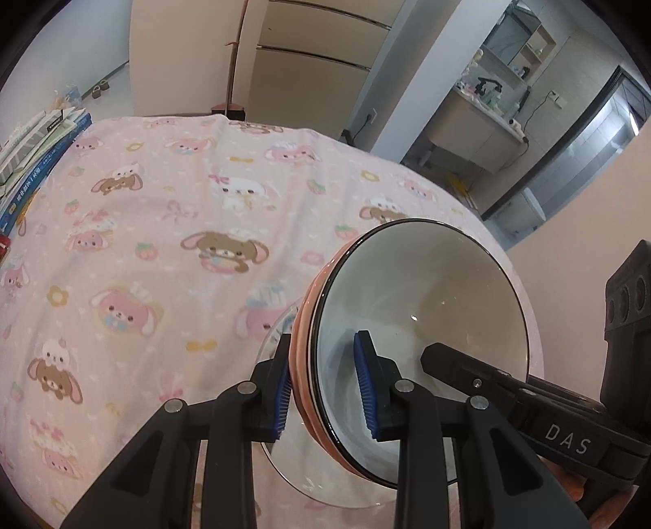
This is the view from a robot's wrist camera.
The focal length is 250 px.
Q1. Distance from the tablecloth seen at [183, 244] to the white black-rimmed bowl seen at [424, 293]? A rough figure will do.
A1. About 239 millimeters

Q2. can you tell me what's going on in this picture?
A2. a black gripper is at a bowl with a white inside and a dark rim, over a table covered with a pink cartoon-print cloth, with a sink in the background.

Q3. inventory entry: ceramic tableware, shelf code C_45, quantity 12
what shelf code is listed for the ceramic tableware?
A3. C_45

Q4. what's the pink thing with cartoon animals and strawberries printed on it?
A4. a tablecloth

